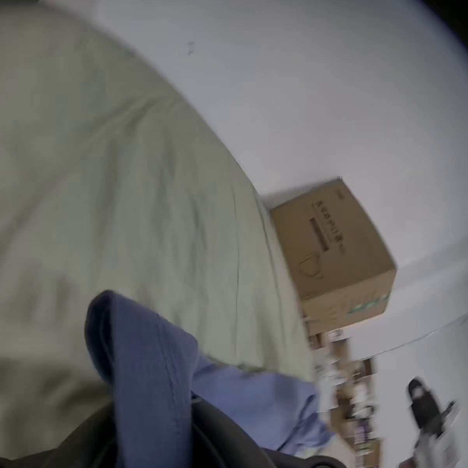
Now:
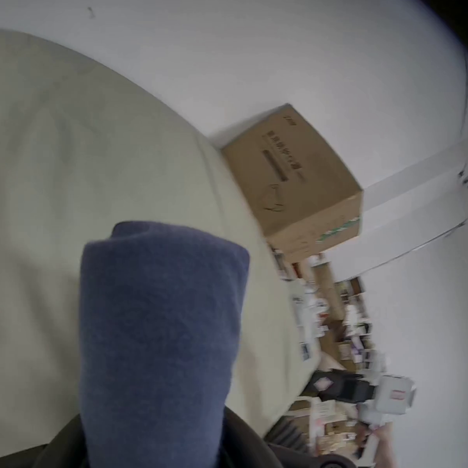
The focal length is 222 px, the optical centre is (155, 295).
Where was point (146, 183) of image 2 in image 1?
[222, 222]
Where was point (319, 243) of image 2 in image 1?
[346, 316]
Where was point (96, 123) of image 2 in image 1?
[186, 154]
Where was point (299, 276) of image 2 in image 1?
[322, 346]
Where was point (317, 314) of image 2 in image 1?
[334, 385]
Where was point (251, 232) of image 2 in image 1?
[288, 294]
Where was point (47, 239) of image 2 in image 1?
[149, 240]
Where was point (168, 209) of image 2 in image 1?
[237, 253]
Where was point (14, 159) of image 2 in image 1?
[124, 155]
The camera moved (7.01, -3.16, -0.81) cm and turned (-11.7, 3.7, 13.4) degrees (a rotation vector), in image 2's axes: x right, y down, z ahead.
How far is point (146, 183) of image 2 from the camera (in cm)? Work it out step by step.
Same point in image 1: (222, 222)
Lens distortion: too large to triangulate
Estimated depth ≈ 34.9 cm
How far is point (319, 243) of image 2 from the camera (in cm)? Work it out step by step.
Same point in image 1: (346, 316)
Lens distortion: too large to triangulate
Estimated depth ≈ 92.9 cm
